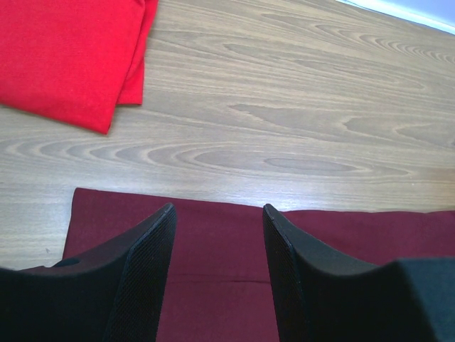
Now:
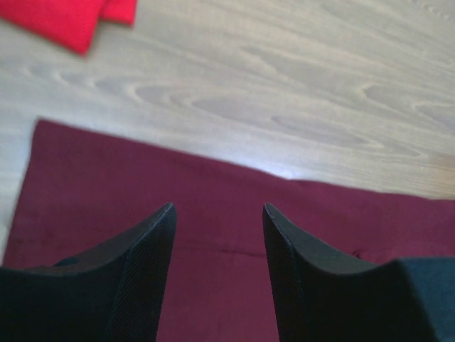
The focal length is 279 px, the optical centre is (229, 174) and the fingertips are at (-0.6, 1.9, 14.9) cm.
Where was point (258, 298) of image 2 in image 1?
[271, 321]
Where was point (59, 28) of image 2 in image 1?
[87, 118]
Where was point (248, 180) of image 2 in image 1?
[249, 217]
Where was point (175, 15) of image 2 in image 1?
[174, 90]
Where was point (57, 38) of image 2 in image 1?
[86, 125]
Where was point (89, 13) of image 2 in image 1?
[109, 101]
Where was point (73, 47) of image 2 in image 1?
[98, 129]
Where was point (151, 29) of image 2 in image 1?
[156, 104]
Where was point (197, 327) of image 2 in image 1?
out of view
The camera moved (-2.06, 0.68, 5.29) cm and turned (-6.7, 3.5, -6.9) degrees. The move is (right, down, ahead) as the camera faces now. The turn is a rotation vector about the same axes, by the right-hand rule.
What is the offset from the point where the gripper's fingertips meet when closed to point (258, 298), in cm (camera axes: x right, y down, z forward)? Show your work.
In image 1: (271, 321)
Lens distortion: small
Without the rotation = (271, 321) rotated by (6.7, -3.5, 6.9) degrees = (237, 284)
Shift in x = 237 − 258 = -21 px
Pixels from centre = 237 − 229 = 8 px
Depth = (focal length × move right − pixels from centre × move ahead) / shift = (279 × (-2.06) − 8 × 5.29) / (-21) = (-574.74 − 42.32) / (-21) = -617.06 / (-21) = 29.4 cm
Right of the camera = (x − centre x) × depth / focal length = (258 − 229) × 29.4 / 279 = 3.1 cm
Down from the camera = (y − centre y) × depth / focal length = (298 − 174) × 29.4 / 279 = 13.1 cm
Offset = (right, down, depth) − fingertips = (3.1, 13.1, 29.4) − (-0.6, 1.9, 14.9) = (3.7, 11.2, 14.5) cm
Would the fingertips close on that exact spot? no
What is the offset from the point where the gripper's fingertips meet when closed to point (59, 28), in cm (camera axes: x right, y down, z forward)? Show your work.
In image 1: (87, 118)
Lens distortion: small
Without the rotation = (87, 118) rotated by (6.7, -3.5, 6.9) degrees = (70, 61)
Shift in y = 61 − 28 = 33 px
Pixels from centre = 61 − 174 = -113 px
Depth = (focal length × move down − pixels from centre × move ahead) / shift = (279 × 0.68 − (-113) × 5.29) / 33 = (189.72 − (-597.77)) / 33 = 787.49 / 33 = 23.9 cm
Right of the camera ≈ -14.8 cm
Down from the camera ≈ -12.7 cm
Offset = (right, down, depth) − fingertips = (-14.8, -12.7, 23.9) − (-0.6, 1.9, 14.9) = (-14.2, -14.6, 9.0) cm
Would the fingertips close on that exact spot? no
